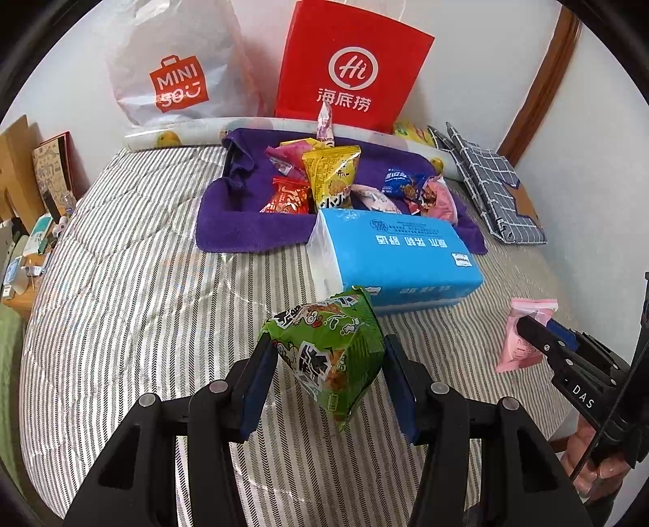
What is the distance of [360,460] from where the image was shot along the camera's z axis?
5.82 inches

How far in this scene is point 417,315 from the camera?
241 mm

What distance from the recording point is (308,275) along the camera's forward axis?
237mm

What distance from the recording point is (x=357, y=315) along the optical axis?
0.113m

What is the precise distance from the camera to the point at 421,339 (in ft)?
0.732

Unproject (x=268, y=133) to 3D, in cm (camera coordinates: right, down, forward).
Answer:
(-9.3, -21.8, 32.7)

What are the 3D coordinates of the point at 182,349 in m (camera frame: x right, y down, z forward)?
(-0.113, 0.056, 0.163)

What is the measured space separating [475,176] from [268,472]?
54.3cm

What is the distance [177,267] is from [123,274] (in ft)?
0.203

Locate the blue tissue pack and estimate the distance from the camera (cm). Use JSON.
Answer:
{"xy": [398, 260], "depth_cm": 19.2}

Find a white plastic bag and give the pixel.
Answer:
[179, 69]

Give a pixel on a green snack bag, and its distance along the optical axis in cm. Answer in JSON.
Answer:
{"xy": [329, 345], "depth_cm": 9.9}

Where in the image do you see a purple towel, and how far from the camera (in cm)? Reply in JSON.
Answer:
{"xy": [243, 227], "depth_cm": 21.1}

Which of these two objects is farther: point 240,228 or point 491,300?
point 491,300

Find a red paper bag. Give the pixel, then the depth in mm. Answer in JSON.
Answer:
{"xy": [349, 77], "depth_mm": 324}

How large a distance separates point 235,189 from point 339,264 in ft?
0.512

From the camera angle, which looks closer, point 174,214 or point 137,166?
point 174,214

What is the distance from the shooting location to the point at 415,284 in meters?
0.188

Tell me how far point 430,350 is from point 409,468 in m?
0.114

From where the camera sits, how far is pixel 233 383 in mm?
77

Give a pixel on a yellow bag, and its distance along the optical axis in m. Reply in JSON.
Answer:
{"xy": [331, 178], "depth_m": 0.240}

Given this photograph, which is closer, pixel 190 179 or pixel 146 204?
pixel 146 204

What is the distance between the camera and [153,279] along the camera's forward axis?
188 mm
